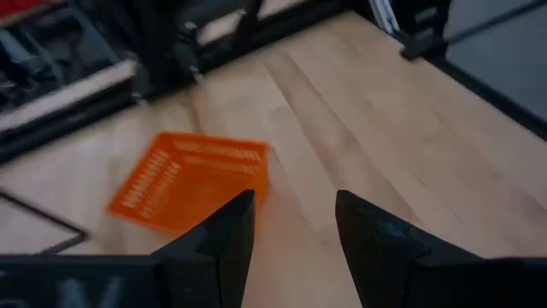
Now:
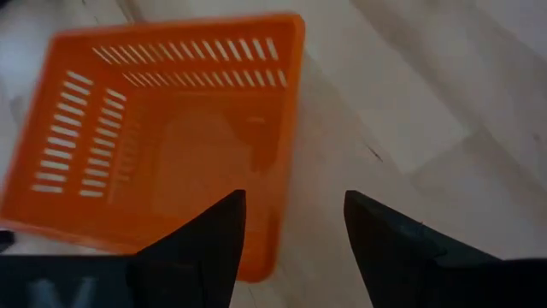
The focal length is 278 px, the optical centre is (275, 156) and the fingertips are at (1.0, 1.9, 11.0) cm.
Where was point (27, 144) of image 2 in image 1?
[129, 179]
